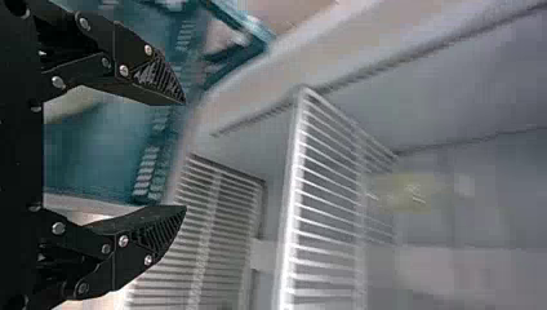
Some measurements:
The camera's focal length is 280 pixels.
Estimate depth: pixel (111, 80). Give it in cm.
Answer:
12.5 centimetres
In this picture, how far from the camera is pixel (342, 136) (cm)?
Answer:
54.8 centimetres
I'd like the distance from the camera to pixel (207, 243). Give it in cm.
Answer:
77.0 centimetres
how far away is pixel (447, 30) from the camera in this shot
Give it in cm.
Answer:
30.3 centimetres
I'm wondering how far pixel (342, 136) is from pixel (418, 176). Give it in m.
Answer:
0.165 metres
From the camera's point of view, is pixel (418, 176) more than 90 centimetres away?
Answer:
Nope
